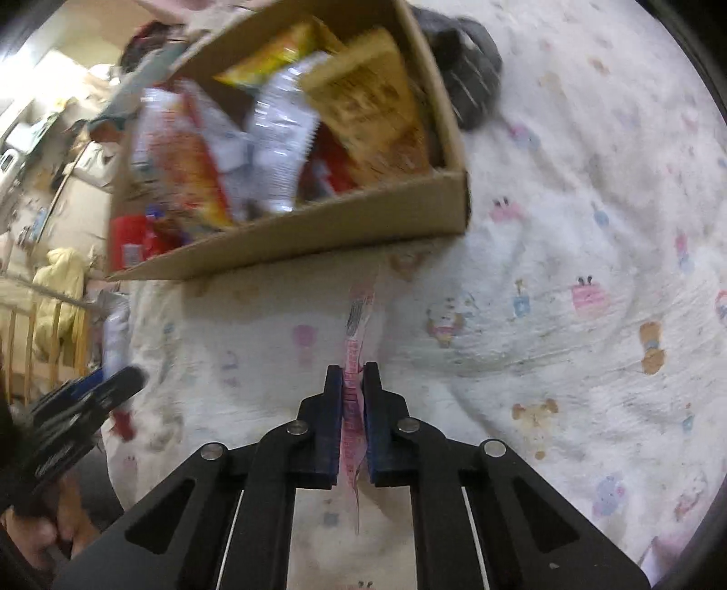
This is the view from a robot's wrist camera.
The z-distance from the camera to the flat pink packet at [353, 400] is 11.5 centimeters.
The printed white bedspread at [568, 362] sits 10.5 centimeters from the camera.
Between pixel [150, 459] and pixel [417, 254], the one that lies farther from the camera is pixel [150, 459].
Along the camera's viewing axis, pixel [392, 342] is 15.5 centimeters out.
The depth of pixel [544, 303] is 12.0 centimeters.
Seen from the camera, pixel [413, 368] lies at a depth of 14.6 centimeters.
